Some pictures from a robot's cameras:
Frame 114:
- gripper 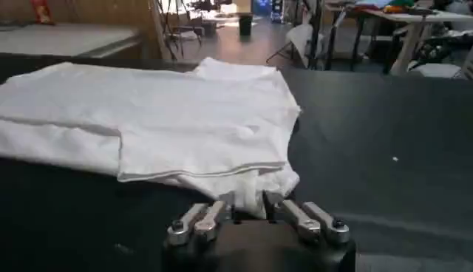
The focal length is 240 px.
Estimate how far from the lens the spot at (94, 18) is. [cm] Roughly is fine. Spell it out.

One hundred thirty-five centimetres.

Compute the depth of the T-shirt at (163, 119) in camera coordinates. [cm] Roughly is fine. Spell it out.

Thirty-seven centimetres.

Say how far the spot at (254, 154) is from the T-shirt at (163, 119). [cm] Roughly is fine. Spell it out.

Seventeen centimetres.

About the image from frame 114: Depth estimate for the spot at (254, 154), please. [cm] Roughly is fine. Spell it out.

Twenty-eight centimetres.

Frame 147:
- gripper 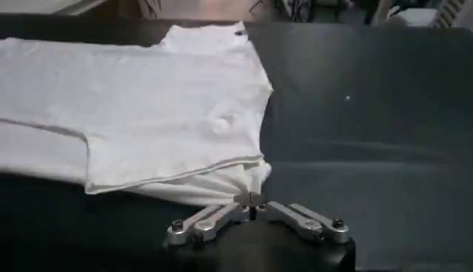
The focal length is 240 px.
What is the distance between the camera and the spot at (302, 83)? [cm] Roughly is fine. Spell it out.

Forty-two centimetres.

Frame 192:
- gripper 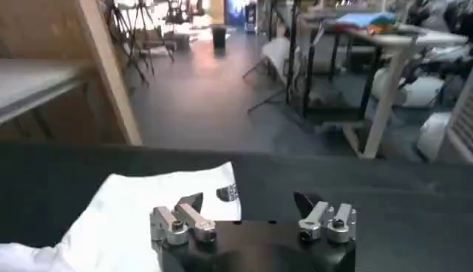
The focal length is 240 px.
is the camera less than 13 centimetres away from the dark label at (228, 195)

No.

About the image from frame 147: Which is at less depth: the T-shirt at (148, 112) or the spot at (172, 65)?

The T-shirt at (148, 112).

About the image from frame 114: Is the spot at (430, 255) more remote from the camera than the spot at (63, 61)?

No.

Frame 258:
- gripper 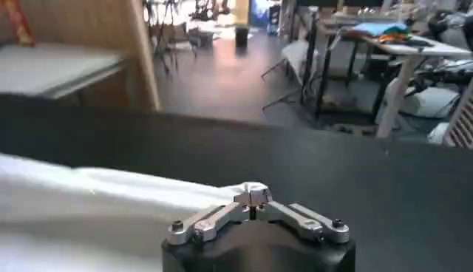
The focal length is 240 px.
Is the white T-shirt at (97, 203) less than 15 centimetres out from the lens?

No.

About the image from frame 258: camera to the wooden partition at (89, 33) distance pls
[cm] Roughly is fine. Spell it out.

One hundred twenty-five centimetres.

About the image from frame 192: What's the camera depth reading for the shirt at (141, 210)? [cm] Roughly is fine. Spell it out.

Twenty-nine centimetres.

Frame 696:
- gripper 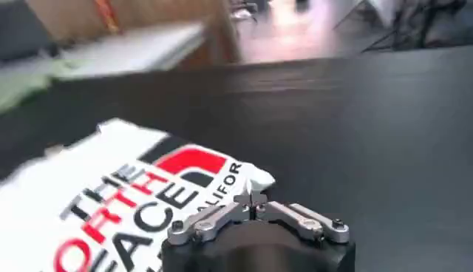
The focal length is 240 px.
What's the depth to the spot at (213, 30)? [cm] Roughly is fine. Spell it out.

One hundred twenty centimetres.

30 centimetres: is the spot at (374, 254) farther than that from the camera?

No.

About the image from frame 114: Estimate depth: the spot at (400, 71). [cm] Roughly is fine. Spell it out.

One hundred forty-eight centimetres.

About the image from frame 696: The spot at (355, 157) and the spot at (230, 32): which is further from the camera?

The spot at (230, 32).

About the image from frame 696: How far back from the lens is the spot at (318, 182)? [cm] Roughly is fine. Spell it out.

Twenty-four centimetres.

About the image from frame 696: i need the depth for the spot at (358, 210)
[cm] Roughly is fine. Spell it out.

Twenty centimetres.

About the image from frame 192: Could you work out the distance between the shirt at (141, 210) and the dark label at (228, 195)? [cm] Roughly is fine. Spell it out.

Eleven centimetres.

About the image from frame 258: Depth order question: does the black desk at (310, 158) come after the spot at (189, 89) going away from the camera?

No.

